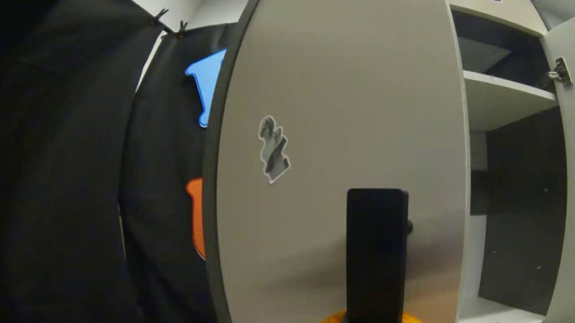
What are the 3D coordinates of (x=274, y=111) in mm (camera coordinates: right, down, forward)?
(-14, -53, 245)

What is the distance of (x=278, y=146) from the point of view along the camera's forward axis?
0.237m

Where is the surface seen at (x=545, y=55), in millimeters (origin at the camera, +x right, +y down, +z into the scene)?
(387, -234, 238)

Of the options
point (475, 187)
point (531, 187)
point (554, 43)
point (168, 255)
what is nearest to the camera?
point (554, 43)

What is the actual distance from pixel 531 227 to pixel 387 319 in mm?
427

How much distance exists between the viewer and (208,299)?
2.230ft

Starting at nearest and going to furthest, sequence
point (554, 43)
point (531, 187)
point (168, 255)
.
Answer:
point (554, 43) < point (531, 187) < point (168, 255)

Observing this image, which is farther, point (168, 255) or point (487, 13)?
point (168, 255)

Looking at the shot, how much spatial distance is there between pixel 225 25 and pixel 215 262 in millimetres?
926

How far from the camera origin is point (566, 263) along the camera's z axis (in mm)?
181

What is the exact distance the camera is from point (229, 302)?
10.02 inches

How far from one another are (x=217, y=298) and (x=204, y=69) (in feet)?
2.577

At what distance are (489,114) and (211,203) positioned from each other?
47.6 centimetres

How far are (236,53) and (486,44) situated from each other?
17.11 inches

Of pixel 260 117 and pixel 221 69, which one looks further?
pixel 221 69

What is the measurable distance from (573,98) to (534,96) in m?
0.066

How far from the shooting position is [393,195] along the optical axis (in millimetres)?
112

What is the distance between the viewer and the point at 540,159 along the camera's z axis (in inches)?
11.37

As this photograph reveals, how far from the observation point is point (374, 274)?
4.25 inches

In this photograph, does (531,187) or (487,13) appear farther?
(531,187)

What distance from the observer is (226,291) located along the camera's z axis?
0.256 meters

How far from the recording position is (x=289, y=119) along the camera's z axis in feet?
0.766

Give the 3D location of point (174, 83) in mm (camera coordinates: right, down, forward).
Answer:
(-410, -305, 813)
